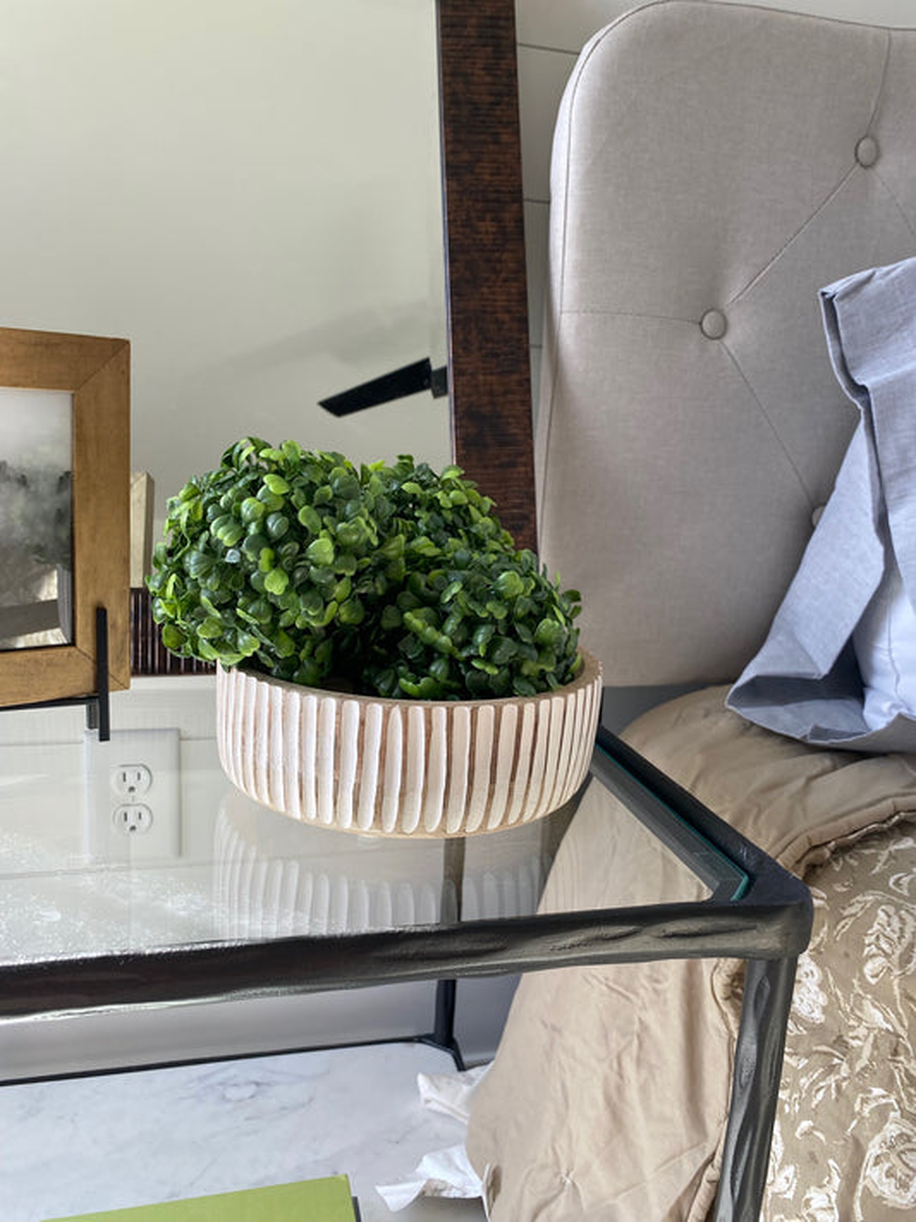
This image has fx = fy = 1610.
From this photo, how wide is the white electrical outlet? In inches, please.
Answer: approx. 2.9 inches
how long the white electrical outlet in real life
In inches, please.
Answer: approx. 4.1 inches
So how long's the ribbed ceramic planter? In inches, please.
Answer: approx. 10.2 inches
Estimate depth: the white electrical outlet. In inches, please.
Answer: approx. 50.0 inches
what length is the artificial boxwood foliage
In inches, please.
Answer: approx. 11.8 inches
